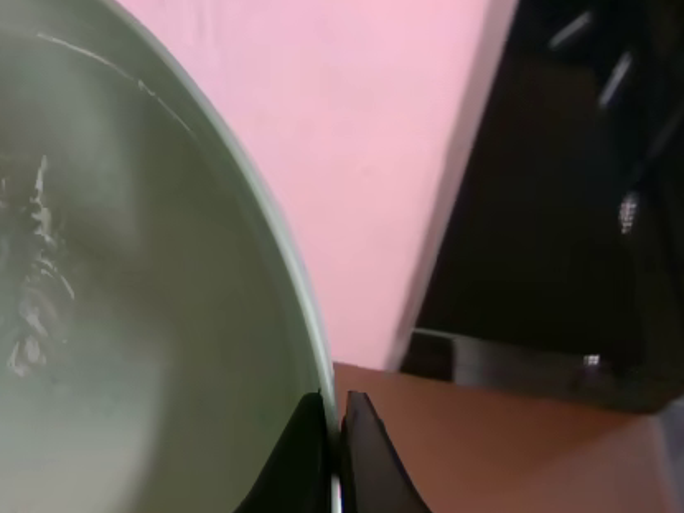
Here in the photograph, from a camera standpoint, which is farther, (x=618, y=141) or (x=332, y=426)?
(x=618, y=141)

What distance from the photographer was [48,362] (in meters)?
0.133

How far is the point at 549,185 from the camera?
0.520 meters

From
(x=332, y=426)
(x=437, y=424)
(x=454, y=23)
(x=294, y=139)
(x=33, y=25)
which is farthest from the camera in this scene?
(x=437, y=424)

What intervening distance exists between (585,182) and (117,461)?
1.620 feet

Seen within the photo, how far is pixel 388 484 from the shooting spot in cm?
6.3

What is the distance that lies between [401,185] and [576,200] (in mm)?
173

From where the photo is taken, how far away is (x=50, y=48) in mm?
114

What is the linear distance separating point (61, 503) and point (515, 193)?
1.569ft

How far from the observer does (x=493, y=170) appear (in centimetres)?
50.7

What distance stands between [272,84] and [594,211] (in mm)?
342

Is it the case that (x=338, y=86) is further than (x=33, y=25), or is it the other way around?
(x=338, y=86)

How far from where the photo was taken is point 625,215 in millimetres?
545

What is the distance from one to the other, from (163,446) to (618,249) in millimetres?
572

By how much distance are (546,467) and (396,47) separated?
60.8cm

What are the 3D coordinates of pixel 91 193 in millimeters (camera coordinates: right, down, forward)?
(-58, -15, 122)

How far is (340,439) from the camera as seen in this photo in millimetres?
80

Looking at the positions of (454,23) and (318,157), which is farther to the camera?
(318,157)

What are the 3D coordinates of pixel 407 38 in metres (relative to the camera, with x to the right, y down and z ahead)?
(0.050, -0.164, 0.399)

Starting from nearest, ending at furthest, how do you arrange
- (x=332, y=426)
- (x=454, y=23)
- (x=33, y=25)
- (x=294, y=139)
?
(x=332, y=426) → (x=33, y=25) → (x=454, y=23) → (x=294, y=139)

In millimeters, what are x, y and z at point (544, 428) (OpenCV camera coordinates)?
(290, 245, 780)

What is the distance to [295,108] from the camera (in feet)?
1.519

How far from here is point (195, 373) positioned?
0.410 ft
